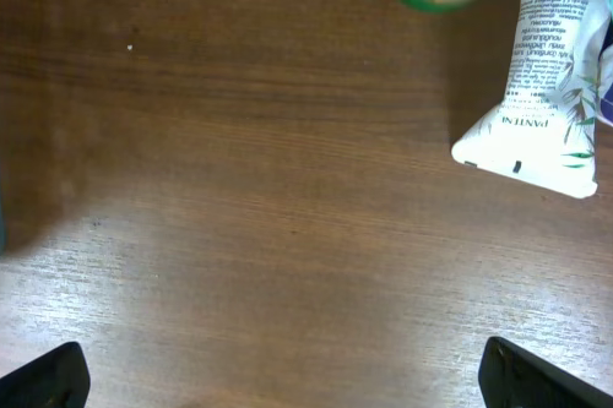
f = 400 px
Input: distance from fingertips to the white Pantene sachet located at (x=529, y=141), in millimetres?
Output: It measures 183 millimetres.
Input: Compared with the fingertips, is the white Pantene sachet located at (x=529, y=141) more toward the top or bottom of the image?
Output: The white Pantene sachet located at (x=529, y=141) is nearer the top of the image than the fingertips.
